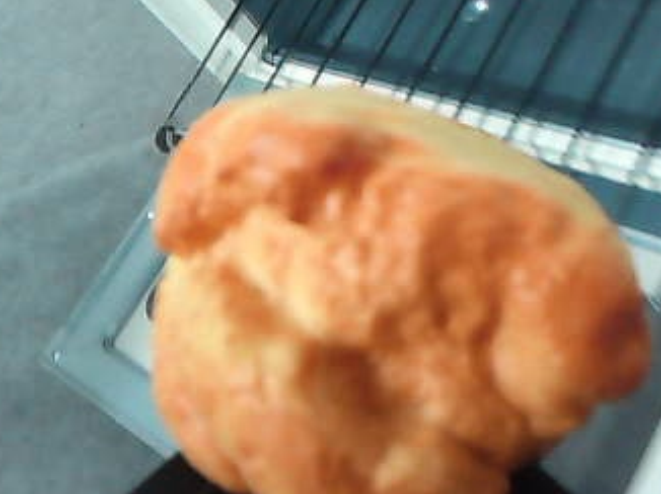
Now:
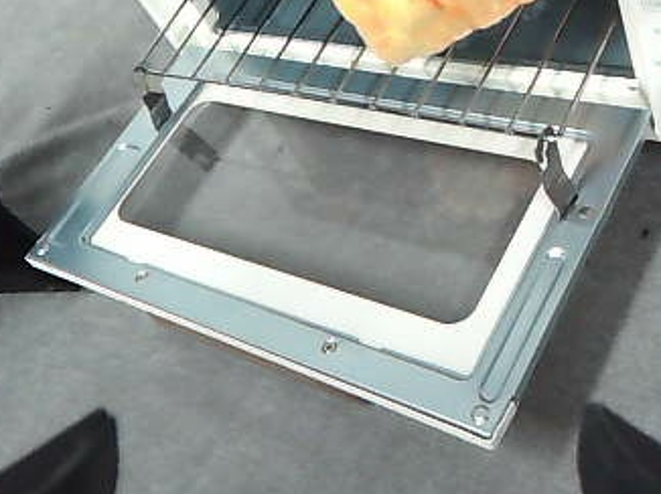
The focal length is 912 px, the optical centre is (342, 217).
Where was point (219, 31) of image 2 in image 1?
[275, 59]
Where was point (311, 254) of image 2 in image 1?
hidden
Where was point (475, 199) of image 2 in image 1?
hidden
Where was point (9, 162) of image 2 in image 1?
[39, 198]
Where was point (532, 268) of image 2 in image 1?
out of view
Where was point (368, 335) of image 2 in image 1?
out of view
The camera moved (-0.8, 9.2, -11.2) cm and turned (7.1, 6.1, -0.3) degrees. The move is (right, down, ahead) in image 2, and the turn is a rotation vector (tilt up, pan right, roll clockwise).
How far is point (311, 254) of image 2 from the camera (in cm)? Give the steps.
In image 1: hidden, so can't triangulate
Depth by eye ≈ 48.0 cm
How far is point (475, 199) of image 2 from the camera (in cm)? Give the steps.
In image 1: hidden, so can't triangulate
Depth by eye ≈ 45.8 cm
